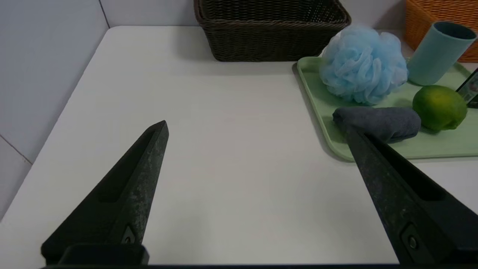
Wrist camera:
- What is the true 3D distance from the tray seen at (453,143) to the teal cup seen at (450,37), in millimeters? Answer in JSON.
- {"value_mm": 182}
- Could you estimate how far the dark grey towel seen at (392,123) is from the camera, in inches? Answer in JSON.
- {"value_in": 13.5}
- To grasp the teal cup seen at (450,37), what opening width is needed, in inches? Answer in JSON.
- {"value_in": 2.7}
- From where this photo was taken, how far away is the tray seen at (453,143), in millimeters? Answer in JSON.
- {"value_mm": 387}
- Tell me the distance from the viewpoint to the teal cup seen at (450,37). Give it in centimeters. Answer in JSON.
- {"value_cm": 41.0}
